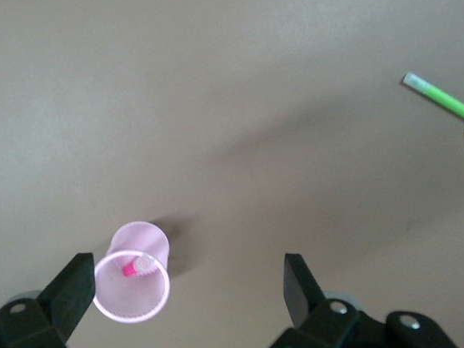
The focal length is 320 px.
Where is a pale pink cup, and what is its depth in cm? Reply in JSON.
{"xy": [134, 281], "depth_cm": 45.6}
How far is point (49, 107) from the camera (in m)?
0.432
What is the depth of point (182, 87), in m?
0.442
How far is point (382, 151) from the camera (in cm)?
47.7
